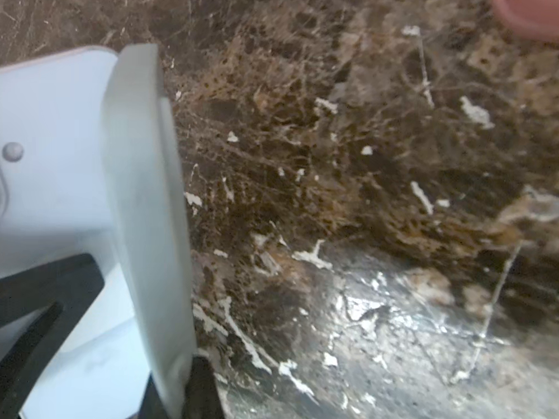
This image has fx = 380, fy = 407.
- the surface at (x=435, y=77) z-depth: 12cm
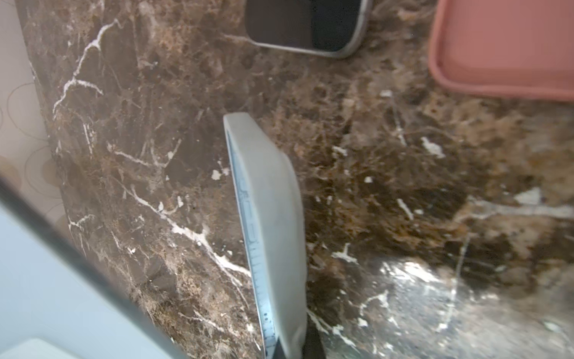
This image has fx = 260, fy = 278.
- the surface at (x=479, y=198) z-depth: 9cm
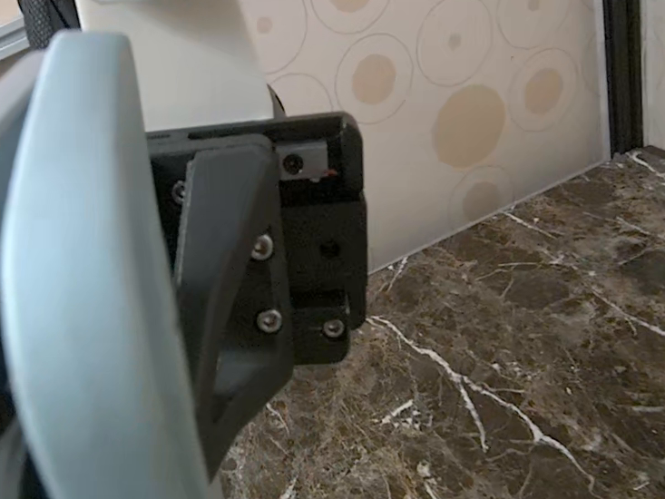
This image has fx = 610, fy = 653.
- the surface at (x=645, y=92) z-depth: 90cm
